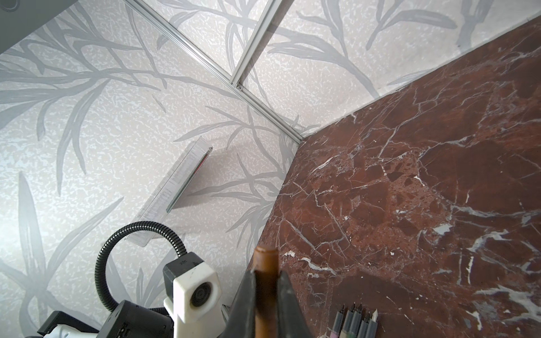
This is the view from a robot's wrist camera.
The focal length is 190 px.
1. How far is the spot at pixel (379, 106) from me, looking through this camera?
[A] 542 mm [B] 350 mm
[A]
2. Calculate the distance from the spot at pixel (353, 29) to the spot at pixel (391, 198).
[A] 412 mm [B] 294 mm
[A]
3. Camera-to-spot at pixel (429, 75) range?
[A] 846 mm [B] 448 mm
[B]
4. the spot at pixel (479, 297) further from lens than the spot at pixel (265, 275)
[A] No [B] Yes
[B]
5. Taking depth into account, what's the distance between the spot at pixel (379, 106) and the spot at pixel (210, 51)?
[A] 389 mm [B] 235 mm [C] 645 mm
[C]
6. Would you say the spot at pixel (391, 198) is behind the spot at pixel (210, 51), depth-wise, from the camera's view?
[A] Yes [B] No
[B]
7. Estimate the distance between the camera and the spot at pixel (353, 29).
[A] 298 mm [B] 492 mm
[B]
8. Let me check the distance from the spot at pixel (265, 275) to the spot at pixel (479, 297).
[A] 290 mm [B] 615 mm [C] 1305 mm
[A]
